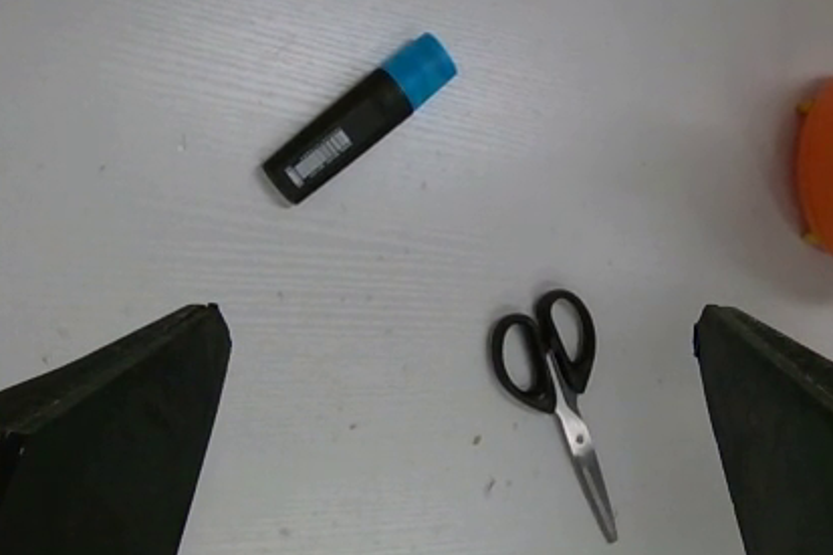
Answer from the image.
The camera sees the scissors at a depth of 0.44 meters.
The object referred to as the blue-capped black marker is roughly 0.11 meters long.
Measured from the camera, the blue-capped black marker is 0.37 meters away.
